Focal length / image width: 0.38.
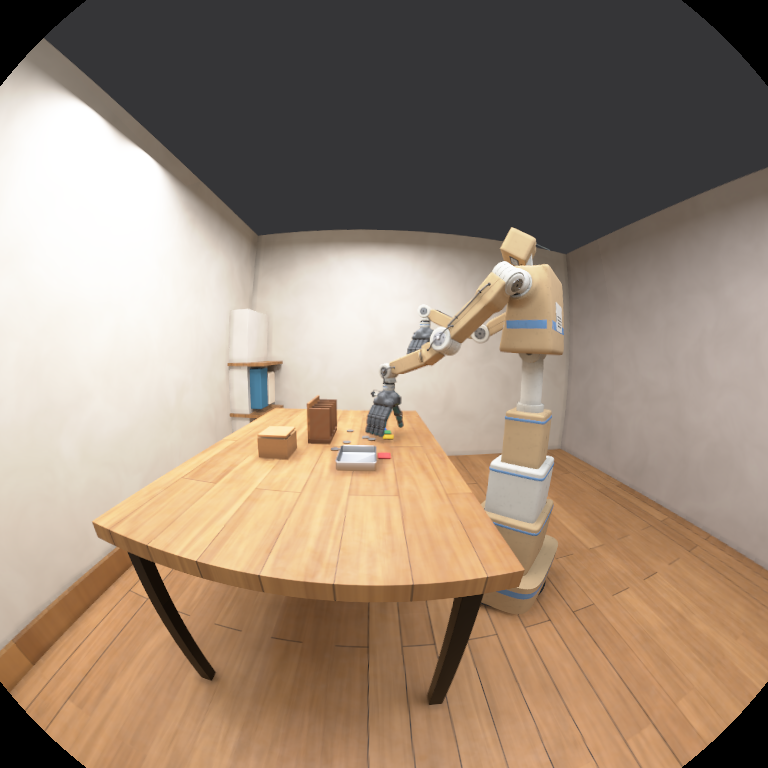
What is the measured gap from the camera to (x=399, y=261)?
3.07 meters

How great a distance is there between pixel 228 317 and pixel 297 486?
232.2 centimetres

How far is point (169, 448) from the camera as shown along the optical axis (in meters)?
1.63

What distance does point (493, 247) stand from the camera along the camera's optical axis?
307.3 cm

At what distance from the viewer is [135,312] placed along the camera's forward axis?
1261 millimetres

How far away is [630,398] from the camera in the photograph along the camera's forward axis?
84.69 inches

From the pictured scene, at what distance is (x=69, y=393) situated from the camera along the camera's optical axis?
794 millimetres

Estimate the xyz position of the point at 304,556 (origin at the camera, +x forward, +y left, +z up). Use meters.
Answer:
(0.497, 0.158, -0.342)

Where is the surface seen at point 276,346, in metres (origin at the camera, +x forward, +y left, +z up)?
(3.127, 1.210, 0.422)

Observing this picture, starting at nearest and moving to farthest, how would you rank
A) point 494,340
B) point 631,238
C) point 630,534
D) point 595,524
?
point 630,534, point 595,524, point 631,238, point 494,340

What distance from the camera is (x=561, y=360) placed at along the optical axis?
3244mm

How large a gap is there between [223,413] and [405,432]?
1.93 meters

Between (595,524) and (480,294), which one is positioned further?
(595,524)

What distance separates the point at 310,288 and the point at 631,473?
3.90 meters

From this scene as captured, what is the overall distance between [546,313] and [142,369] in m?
2.14

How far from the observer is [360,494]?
788 mm

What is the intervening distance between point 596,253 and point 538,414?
278.7 cm

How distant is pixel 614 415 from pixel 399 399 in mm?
2573

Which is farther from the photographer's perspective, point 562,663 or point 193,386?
point 193,386

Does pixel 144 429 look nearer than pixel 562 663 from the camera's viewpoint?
No

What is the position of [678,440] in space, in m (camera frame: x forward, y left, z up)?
(1.504, -2.427, -0.466)

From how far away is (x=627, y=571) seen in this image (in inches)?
40.69

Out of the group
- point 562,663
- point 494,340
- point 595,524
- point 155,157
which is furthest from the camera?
point 494,340
